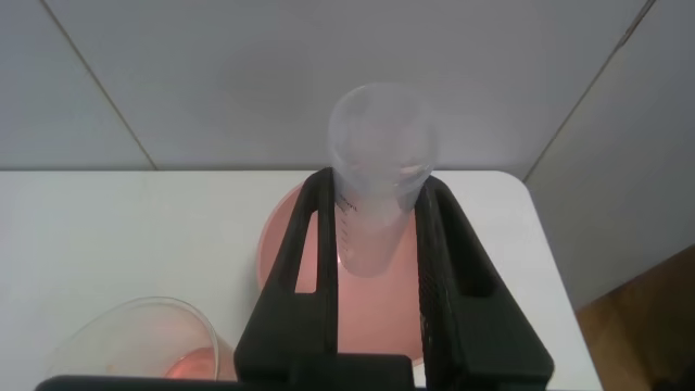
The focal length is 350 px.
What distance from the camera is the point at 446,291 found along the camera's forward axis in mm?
79

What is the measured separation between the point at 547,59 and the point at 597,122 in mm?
104

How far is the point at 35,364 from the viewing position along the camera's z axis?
25.9 cm

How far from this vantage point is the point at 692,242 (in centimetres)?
57.3

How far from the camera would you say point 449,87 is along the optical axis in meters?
0.288

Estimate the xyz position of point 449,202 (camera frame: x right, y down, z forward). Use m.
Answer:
(0.031, 0.001, 0.104)

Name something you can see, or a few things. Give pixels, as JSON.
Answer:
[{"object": "emptied test tube", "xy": [374, 186]}]

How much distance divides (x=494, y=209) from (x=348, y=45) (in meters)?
0.207

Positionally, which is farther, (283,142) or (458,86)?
(283,142)

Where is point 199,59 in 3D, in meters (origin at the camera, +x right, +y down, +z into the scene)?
(-0.109, -0.105, 0.263)

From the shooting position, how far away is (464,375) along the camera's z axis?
0.209 ft

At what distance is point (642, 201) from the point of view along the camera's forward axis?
44.7 centimetres

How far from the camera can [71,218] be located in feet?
1.091

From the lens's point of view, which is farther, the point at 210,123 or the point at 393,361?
the point at 210,123

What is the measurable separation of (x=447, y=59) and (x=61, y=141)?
361mm

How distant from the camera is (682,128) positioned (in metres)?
0.335

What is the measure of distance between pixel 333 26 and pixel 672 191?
0.466 meters

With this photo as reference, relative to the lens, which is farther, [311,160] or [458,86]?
[311,160]
